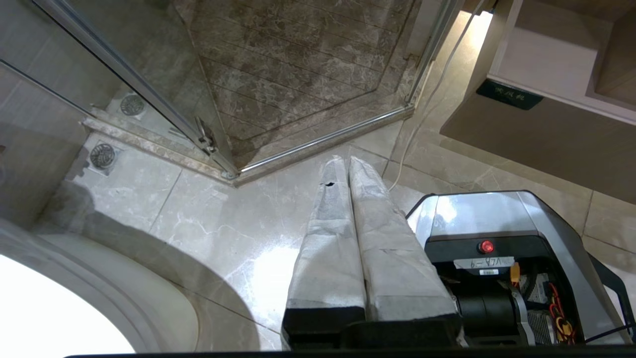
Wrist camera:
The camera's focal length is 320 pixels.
Give me the depth of pixel (272, 217).
I'd estimate 92.6cm.
pixel (193, 254) further from lens than pixel (102, 326)
Reply YES or NO.
YES.
Which is more close to camera, pixel (224, 328) or the small dark label located at (509, 94)?
The small dark label located at (509, 94), it seems.
Looking at this photo, what's the depth of pixel (88, 136)?
Approximately 103.3cm.
